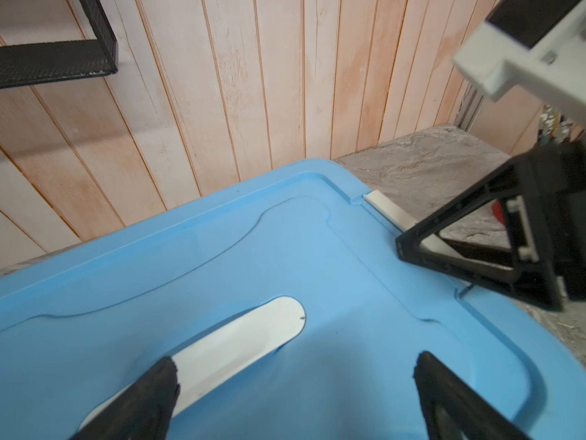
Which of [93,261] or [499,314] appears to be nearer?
[499,314]

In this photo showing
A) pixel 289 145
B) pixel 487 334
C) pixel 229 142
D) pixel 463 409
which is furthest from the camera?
pixel 289 145

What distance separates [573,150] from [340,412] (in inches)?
5.78

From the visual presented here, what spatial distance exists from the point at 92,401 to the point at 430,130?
761 mm

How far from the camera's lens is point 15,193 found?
339 millimetres

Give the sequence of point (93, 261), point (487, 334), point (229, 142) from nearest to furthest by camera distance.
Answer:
point (487, 334)
point (93, 261)
point (229, 142)

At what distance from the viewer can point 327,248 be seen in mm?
173

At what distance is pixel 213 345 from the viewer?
0.125m

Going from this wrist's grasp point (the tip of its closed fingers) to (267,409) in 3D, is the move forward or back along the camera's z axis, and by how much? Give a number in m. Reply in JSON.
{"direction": "forward", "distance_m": 0.019}

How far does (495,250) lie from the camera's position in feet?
0.532

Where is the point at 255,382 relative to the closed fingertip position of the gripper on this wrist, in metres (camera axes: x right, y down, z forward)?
(-0.019, 0.021, 0.026)

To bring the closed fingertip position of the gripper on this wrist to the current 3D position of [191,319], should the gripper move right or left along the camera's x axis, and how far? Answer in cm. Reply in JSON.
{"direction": "left", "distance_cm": 5.8}

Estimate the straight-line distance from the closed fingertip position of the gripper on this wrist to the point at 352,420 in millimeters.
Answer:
44

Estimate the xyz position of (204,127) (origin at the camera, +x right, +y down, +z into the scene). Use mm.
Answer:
(-144, -139, 405)

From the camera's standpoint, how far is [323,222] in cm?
18.9

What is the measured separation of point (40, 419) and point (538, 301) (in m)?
0.233

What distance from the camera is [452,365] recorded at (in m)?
0.121

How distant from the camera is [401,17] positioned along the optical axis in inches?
17.70

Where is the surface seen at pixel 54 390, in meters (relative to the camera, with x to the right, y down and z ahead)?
(-0.117, 0.078, 0.118)

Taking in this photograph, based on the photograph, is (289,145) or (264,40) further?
(289,145)

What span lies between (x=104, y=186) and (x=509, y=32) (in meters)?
0.479

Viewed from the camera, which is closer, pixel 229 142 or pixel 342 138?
pixel 229 142

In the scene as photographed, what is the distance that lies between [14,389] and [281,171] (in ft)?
0.672

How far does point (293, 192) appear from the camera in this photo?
0.213 m

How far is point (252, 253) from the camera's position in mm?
171

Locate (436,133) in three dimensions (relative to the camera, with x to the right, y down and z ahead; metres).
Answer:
(0.368, -0.206, 0.635)

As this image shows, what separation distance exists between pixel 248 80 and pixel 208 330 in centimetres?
37.0
